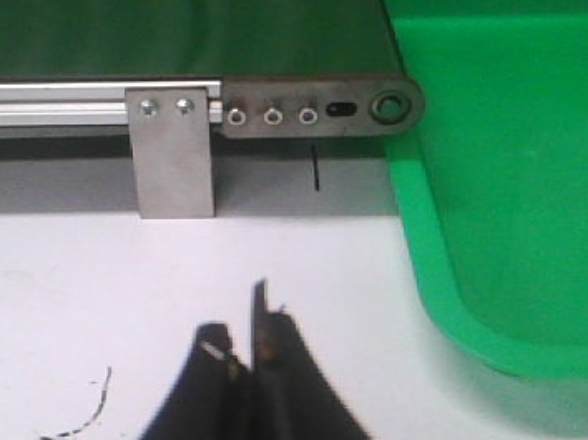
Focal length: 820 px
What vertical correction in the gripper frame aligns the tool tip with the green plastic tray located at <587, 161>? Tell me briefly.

It's 6.8 cm down.

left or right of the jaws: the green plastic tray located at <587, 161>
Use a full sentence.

To center on the green plastic tray located at <587, 161>, the arm must translate right.

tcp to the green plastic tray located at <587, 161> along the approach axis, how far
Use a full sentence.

In the gripper's forward direction, the gap from the tips to the green plastic tray located at <587, 161> measures 26.9 cm.

